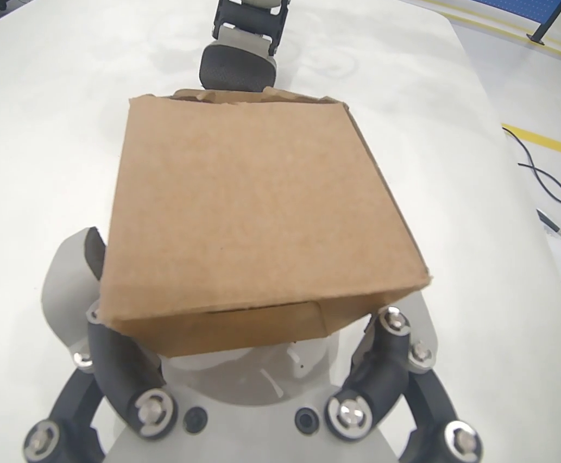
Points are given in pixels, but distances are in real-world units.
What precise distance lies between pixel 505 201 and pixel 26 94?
414 millimetres

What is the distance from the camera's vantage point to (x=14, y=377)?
0.313ft

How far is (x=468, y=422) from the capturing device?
124 mm

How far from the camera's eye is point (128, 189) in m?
0.06

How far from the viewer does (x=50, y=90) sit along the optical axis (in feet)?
0.66

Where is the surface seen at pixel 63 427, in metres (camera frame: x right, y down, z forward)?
(-0.054, 0.050, 0.056)

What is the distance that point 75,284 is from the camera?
0.07 meters

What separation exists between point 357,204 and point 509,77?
99.26 inches

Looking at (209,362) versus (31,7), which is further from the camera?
(31,7)

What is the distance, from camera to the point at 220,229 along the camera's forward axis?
6.2 cm

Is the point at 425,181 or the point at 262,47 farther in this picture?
the point at 425,181

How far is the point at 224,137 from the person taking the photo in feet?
0.25

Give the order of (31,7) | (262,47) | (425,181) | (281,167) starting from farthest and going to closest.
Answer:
(31,7) > (425,181) > (262,47) > (281,167)

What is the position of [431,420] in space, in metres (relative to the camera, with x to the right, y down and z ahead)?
(0.040, 0.050, 0.068)

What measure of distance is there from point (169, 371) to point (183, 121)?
0.11 metres

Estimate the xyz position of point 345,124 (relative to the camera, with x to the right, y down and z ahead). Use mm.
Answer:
(22, -37, 92)

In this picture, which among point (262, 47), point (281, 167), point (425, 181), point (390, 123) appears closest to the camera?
point (281, 167)

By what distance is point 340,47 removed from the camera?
12.59 inches

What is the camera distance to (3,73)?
203mm

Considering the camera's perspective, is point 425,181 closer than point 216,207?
No

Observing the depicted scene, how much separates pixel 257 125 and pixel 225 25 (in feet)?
0.53

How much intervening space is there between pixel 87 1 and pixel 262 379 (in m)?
0.48

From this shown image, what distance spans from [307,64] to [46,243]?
0.29 meters
